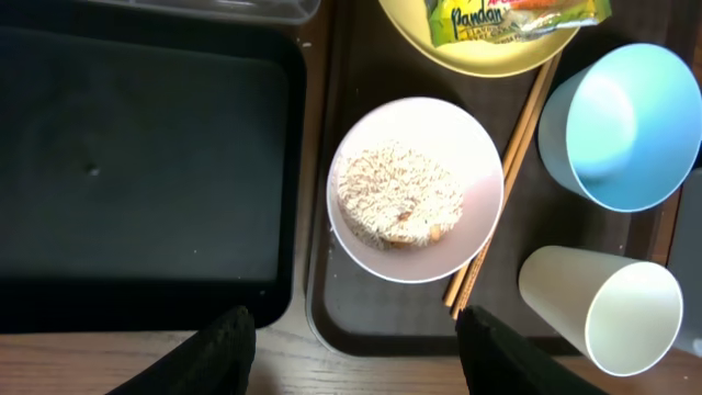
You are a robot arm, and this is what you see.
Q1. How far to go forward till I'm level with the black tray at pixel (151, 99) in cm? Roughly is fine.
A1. 16 cm

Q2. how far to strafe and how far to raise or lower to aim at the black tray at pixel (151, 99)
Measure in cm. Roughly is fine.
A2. 13 cm left, then 3 cm up

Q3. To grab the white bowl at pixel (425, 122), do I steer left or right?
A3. right

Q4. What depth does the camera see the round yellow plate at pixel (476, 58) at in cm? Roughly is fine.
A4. 27 cm

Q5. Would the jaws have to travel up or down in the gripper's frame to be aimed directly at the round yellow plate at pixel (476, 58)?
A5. up

